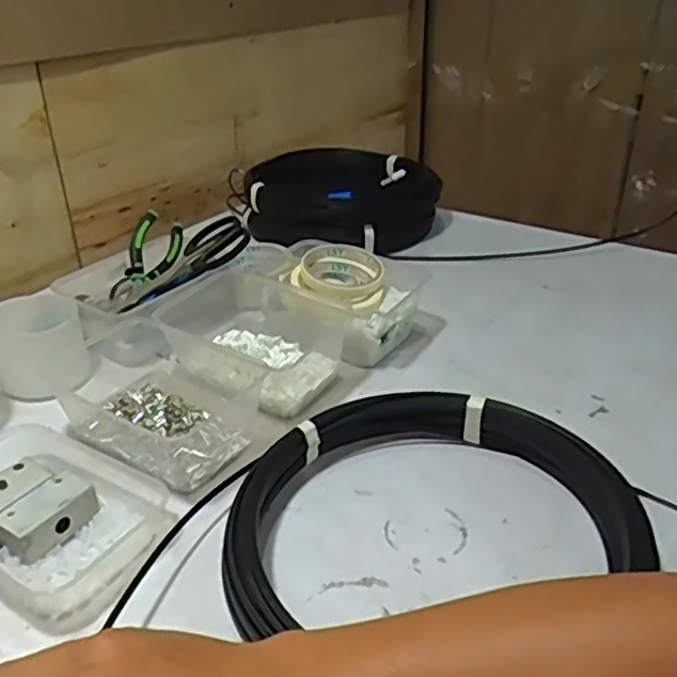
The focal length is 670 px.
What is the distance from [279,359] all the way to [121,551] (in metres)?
0.25

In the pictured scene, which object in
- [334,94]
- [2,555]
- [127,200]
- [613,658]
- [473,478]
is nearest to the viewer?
[613,658]

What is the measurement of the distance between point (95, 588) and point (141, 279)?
1.233ft

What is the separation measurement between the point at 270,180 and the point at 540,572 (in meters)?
0.64

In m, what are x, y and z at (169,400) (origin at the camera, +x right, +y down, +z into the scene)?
(-0.156, 0.057, 0.617)

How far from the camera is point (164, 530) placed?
19.88 inches

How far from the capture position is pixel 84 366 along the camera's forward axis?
0.66 metres

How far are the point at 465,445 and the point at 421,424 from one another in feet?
0.14

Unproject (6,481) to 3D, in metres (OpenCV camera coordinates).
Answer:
(-0.245, 0.106, 0.496)

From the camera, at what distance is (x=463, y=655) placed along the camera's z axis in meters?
0.31

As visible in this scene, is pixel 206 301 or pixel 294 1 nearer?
pixel 206 301

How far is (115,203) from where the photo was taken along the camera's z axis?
3.406 ft

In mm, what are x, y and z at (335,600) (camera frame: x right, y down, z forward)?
(-2, 174, 444)

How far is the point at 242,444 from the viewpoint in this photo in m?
0.58

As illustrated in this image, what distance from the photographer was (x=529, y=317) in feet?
2.51

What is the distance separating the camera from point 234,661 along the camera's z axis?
314mm

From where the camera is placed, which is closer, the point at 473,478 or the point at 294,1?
the point at 473,478

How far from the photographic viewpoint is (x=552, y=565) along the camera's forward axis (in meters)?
0.46

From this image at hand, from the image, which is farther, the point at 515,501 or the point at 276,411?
the point at 276,411

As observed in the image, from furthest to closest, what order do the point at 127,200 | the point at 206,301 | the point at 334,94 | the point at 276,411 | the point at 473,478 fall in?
1. the point at 334,94
2. the point at 127,200
3. the point at 206,301
4. the point at 276,411
5. the point at 473,478

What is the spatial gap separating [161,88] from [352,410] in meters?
0.71

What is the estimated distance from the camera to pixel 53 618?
0.44m

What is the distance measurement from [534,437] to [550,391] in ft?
0.46
